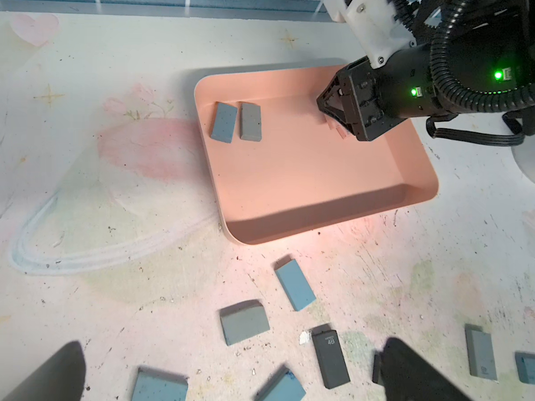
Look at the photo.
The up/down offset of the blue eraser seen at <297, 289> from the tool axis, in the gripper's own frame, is 15.6 cm down.
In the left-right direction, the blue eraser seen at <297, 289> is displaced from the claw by 6.8 cm to the right.
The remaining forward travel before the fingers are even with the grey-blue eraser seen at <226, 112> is 30.2 cm.
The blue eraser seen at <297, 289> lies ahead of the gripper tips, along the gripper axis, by 16.8 cm.
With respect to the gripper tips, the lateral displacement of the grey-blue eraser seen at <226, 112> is 0.8 cm to the left.
